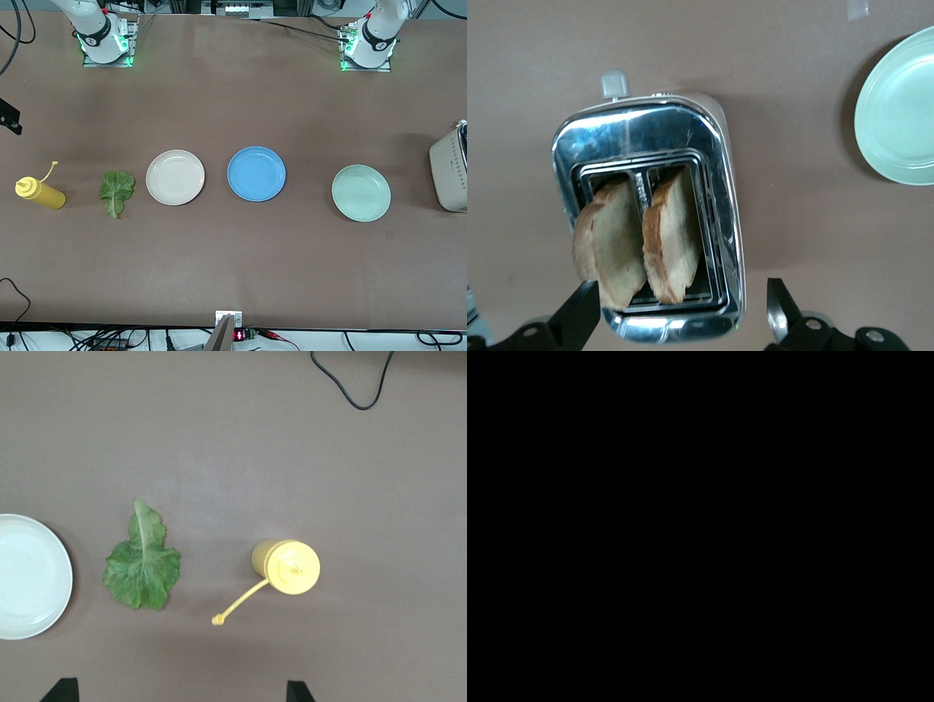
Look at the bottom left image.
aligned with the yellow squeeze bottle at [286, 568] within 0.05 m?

nope

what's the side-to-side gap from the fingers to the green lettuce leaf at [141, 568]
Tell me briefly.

My estimate is 0.091 m left.

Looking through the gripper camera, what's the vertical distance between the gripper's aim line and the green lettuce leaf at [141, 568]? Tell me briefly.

Nudge it 0.003 m up.

